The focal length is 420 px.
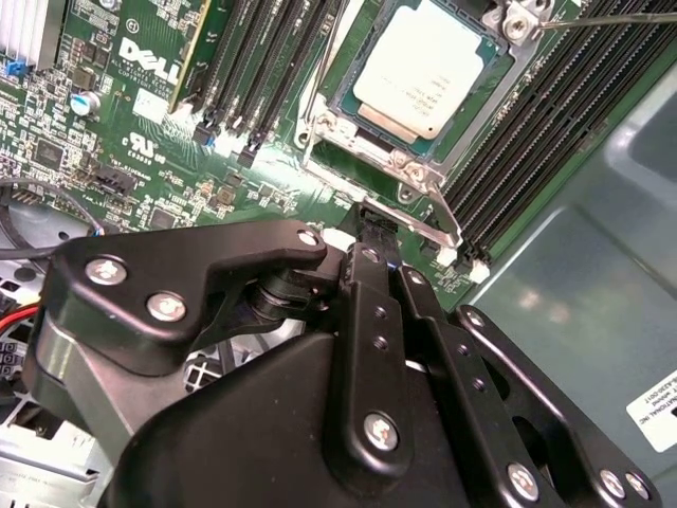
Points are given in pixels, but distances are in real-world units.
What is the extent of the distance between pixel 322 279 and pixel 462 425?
0.05m

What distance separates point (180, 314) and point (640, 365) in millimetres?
142

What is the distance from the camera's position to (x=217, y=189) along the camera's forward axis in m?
0.20

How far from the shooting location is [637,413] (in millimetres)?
128

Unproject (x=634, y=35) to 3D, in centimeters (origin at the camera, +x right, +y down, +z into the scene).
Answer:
(11.9, -8.7, 16.6)

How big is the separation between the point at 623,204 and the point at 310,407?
0.16 m

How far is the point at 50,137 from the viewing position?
19.2 centimetres

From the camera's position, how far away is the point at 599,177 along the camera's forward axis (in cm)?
18.5

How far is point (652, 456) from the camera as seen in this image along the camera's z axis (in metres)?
0.12

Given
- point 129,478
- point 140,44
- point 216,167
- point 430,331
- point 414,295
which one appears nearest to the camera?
point 129,478

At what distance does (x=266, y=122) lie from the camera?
18.6cm

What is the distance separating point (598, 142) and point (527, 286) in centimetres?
7.3

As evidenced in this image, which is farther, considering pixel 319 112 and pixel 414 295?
pixel 319 112

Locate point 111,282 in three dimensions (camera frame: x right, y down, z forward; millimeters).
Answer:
(-37, 5, 68)

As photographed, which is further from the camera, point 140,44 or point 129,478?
point 140,44

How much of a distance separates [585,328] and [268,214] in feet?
0.49

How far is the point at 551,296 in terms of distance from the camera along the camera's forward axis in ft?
0.59

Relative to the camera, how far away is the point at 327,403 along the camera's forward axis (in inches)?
2.80

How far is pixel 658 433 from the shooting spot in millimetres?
120

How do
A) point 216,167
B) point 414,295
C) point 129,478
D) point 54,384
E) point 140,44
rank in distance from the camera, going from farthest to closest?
point 216,167 > point 140,44 > point 414,295 > point 54,384 > point 129,478

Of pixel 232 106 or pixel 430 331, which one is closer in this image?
pixel 430 331

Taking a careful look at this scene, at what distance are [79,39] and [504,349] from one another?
19.8 cm

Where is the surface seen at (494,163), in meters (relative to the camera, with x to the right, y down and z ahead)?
(0.073, -0.041, 0.194)
